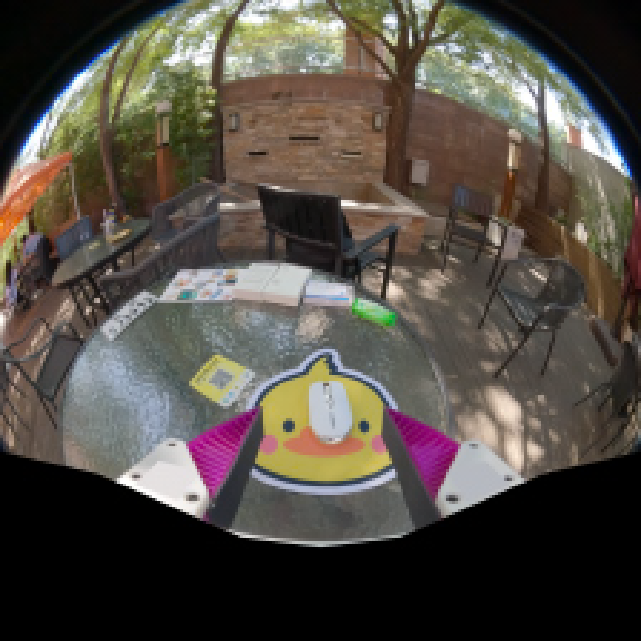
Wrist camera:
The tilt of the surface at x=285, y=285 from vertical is 88 deg.
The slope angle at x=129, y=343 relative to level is 0 deg.
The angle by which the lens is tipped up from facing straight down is 49 deg.
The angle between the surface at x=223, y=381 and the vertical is 90 deg.
